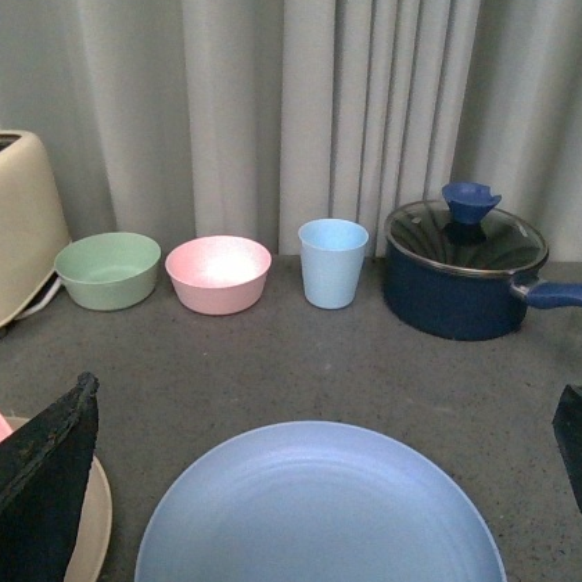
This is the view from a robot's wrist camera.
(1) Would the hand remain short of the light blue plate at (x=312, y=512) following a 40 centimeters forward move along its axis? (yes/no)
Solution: no
